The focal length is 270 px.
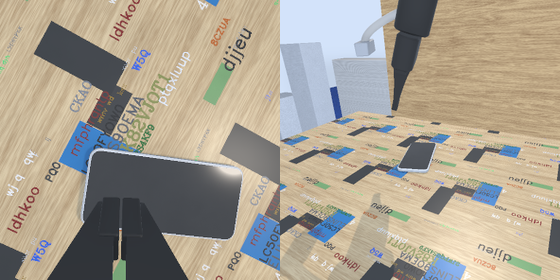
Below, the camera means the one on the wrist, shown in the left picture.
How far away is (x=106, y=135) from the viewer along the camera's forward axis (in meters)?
0.262

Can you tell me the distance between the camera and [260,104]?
28.9 cm

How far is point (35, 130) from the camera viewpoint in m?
0.248

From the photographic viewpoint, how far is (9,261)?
0.258 meters

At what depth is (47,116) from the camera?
249 millimetres

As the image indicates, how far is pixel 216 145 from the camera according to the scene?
0.934 ft
